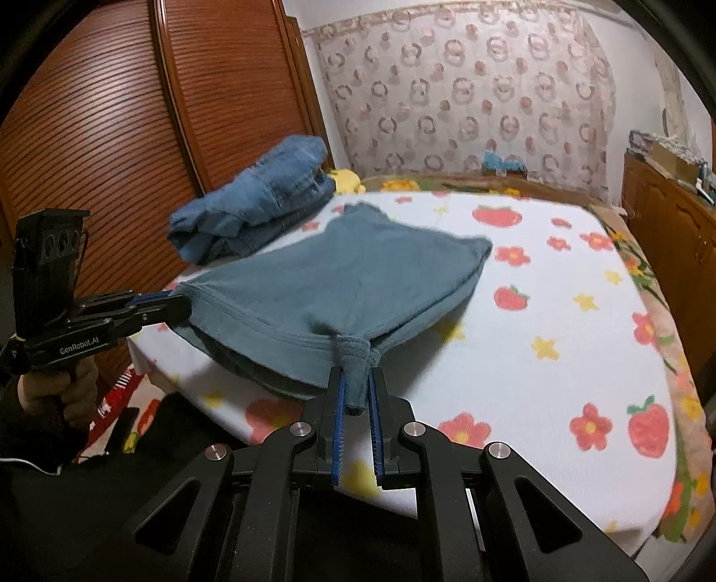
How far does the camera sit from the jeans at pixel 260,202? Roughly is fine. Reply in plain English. The camera is 372 millimetres from the jeans at pixel 260,202.
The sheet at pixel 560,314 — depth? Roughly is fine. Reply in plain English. The camera is 206 millimetres from the sheet at pixel 560,314.
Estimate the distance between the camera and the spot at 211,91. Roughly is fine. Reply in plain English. That's 681 millimetres.
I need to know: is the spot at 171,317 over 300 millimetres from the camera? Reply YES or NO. NO
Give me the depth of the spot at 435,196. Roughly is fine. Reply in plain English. It's roughly 459 millimetres from the lens.
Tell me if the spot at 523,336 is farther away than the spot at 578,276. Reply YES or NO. NO
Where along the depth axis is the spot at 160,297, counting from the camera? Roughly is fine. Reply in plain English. Maybe 173 millimetres.
